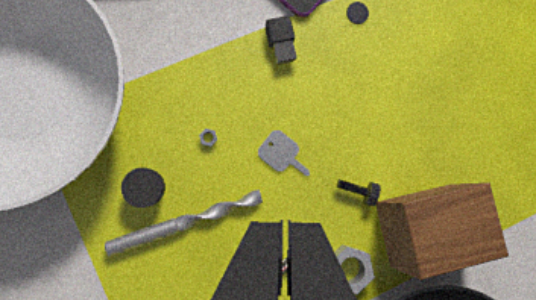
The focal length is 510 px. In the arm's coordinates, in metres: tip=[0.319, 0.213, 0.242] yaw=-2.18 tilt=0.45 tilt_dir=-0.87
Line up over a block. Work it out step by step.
Block: pixel (442, 229)
Spot straight below the gripper: (240, 205)
Offset right in the picture ≈ 0.141 m
Offset up in the picture ≈ -0.014 m
Picture right, in the arm's axes = (cos(yaw), sin(yaw)) = (cos(-2.18), sin(-2.18)) = (-0.572, -0.820)
Picture up, in the arm's axes = (-sin(yaw), cos(yaw)) = (0.820, -0.572)
Move = offset right × picture right + offset up × picture up = 0.141 × (-0.572, -0.820) + (-0.014) × (0.820, -0.572) = (-0.092, -0.108) m
Goal = tip + move = (0.319, 0.213) + (-0.092, -0.108) = (0.227, 0.105) m
Length of the move = √((-0.092)² + (-0.108)²) = 0.142 m
Lined up already (within 0.02 m)? 0.142 ≥ 0.02, so no
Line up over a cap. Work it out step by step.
Cap: pixel (143, 187)
Spot straight below the gripper: (240, 205)
Offset right in the picture ≈ -0.072 m
Offset up in the picture ≈ 0.013 m
Picture right, in the arm's axes = (cos(yaw), sin(yaw)) = (cos(-2.18), sin(-2.18)) = (-0.572, -0.820)
Picture up, in the arm's axes = (-sin(yaw), cos(yaw)) = (0.820, -0.572)
Move = offset right × picture right + offset up × picture up = -0.072 × (-0.572, -0.820) + 0.013 × (0.820, -0.572) = (0.052, 0.052) m
Goal = tip + move = (0.319, 0.213) + (0.052, 0.052) = (0.371, 0.265) m
Length of the move = √(0.052² + 0.052²) = 0.074 m
Lined up already (within 0.02 m)? 0.074 ≥ 0.02, so no
